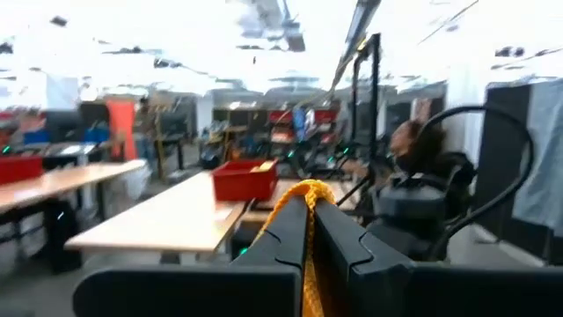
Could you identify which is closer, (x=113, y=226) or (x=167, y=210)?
(x=113, y=226)

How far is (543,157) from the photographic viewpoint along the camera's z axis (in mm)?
2811

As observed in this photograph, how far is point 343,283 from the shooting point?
0.214 feet

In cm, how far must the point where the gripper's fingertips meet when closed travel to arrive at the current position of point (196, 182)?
257.8

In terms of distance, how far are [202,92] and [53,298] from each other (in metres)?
3.908

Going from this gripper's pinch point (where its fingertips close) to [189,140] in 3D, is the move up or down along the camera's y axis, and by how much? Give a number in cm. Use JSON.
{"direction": "up", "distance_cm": 40.4}

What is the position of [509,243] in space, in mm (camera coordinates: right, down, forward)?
(2511, 915, 3126)

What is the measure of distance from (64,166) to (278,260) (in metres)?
4.158

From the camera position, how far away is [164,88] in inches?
205.78

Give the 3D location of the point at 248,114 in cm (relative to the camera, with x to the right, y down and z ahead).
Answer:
(-62.2, -81.8, 508.3)

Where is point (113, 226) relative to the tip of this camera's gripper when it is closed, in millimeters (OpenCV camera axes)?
(-937, 341, 1436)

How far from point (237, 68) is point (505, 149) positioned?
4.224 metres

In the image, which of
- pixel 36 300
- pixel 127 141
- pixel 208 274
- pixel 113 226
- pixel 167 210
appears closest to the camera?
pixel 208 274

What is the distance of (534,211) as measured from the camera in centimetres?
286.0

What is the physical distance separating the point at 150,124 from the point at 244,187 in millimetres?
3937

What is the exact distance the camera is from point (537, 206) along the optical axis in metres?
2.831

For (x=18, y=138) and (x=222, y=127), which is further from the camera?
(x=222, y=127)

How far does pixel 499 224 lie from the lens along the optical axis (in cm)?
327.4

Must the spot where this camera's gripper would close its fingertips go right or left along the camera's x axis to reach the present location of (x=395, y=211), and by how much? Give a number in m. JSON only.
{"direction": "right", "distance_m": 0.106}

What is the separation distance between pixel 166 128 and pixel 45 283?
325.9cm

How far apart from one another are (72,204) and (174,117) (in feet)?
9.229

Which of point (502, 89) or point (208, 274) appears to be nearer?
point (208, 274)

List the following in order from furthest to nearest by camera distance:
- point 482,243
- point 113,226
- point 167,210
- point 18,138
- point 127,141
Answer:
1. point 127,141
2. point 18,138
3. point 482,243
4. point 167,210
5. point 113,226

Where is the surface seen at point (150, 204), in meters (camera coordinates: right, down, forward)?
(-0.908, 0.300, 1.944)

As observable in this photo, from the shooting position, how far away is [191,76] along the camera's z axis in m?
5.304

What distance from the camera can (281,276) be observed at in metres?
0.035

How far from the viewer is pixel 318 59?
5.064 m
